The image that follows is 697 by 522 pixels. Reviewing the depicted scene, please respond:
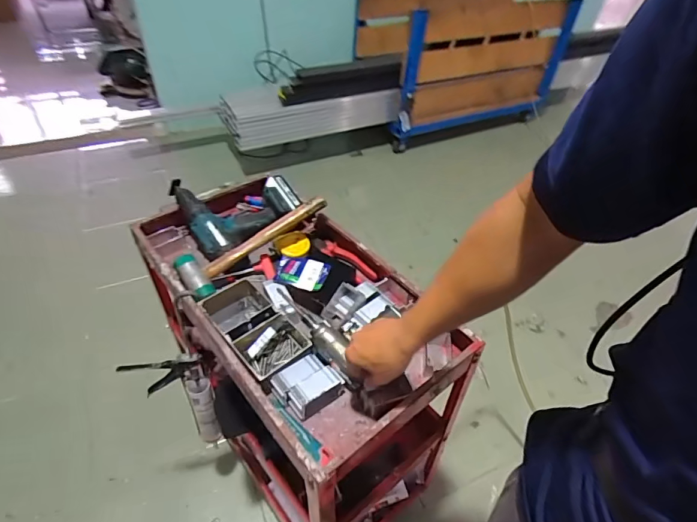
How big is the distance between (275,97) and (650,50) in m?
1.97

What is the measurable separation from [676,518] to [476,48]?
2.43m

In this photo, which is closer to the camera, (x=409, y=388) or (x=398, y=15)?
(x=409, y=388)

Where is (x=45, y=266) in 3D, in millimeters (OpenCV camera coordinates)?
(-1152, 19, 1609)

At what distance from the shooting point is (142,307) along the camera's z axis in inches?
64.51

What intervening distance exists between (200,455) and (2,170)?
5.896 feet

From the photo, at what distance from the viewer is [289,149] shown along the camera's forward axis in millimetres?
2337

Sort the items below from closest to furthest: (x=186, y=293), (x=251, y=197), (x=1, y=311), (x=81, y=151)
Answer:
(x=186, y=293)
(x=251, y=197)
(x=1, y=311)
(x=81, y=151)

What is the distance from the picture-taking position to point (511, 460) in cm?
124.3

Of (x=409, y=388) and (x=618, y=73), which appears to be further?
(x=409, y=388)

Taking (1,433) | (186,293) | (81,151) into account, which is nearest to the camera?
(186,293)

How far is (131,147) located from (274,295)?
6.414 feet

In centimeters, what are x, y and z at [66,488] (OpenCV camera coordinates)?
(-72.8, 58.7, 109.1)

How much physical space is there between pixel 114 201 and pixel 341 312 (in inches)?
69.15

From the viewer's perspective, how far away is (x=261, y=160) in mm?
2303

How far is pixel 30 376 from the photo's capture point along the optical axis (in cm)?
125.7

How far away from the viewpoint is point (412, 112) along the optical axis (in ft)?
7.60

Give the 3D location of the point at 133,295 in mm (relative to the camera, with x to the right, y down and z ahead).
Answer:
(-845, 135, 1662)

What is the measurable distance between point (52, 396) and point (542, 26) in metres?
2.86

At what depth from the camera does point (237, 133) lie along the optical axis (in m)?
2.02

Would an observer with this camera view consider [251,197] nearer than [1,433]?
Yes

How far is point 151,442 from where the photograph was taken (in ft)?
4.12

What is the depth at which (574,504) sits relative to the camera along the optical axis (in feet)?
1.20
